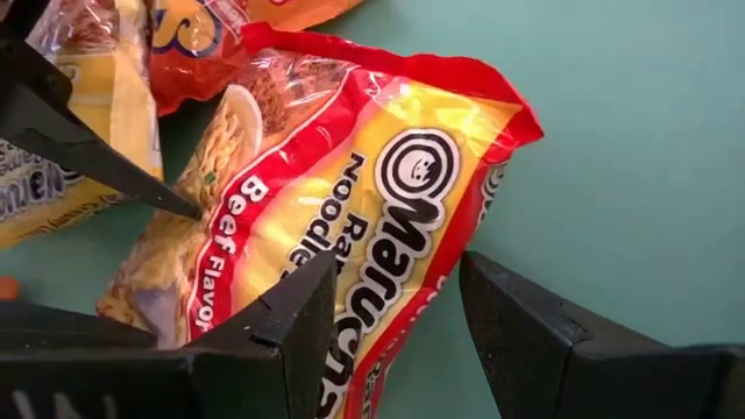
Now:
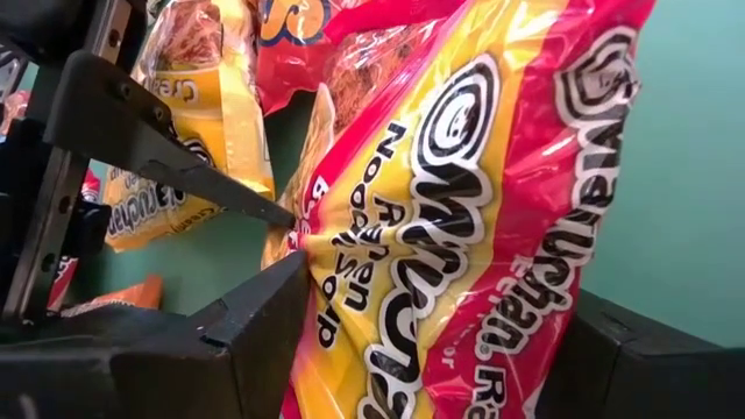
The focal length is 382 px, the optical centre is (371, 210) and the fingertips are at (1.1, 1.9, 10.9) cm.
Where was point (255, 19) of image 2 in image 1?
[149, 16]
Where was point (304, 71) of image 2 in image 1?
[194, 81]
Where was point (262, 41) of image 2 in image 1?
[152, 47]
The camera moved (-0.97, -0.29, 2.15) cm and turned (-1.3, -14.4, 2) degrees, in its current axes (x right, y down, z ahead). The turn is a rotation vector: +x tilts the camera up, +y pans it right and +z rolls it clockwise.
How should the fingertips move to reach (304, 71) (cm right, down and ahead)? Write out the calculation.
Match in image 1: (194, 81)
Lens distortion: small, but the point shifts too little to triangulate reliably
Depth by eye ~ 15.1 cm
Right of the camera = (x - centre x) * depth / focal length = (304 - 371) * 15.1 / 382 = -2.6 cm
Down from the camera = (y - centre y) * depth / focal length = (71 - 210) * 15.1 / 382 = -5.5 cm
From the fingertips = (right, down, depth) - fingertips = (-2.6, -5.5, 15.1) - (1.1, 1.9, 10.9) = (-3.7, -7.4, 4.2) cm
Is that point where the fingertips would close? no
